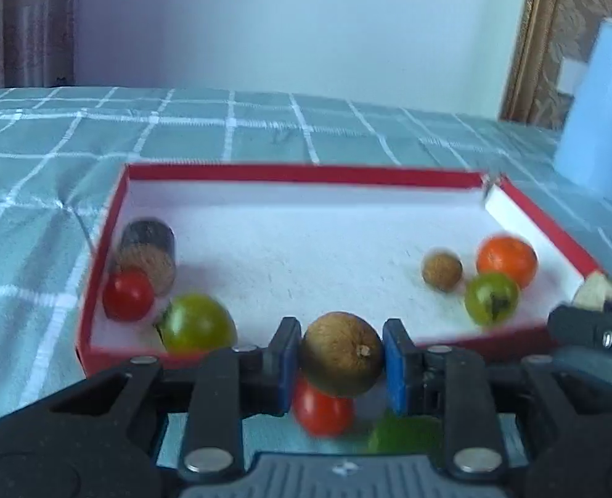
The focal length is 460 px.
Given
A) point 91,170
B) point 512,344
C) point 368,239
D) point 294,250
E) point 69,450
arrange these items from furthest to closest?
point 91,170 → point 368,239 → point 294,250 → point 512,344 → point 69,450

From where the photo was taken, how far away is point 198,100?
59.4cm

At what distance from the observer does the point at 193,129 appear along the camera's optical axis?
0.493m

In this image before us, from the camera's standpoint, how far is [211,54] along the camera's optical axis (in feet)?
3.748

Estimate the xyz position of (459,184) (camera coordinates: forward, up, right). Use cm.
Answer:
(39.1, 5.7, 13.7)

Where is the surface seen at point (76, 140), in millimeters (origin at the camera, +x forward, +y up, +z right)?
(428, 108, -242)

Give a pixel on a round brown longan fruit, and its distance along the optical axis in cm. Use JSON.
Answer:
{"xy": [341, 351], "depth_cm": 13.3}

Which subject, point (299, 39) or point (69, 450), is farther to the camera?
point (299, 39)

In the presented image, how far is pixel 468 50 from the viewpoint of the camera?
3.443 feet

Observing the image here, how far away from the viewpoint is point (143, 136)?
458 millimetres

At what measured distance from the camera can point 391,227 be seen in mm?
354

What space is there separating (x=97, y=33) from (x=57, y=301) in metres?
1.198

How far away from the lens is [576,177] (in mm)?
527

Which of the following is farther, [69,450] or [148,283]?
[148,283]

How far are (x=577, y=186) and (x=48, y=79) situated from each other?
1.336 m

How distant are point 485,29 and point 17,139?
1069 mm

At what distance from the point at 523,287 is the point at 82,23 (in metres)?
1.340

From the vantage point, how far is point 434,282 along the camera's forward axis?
286mm
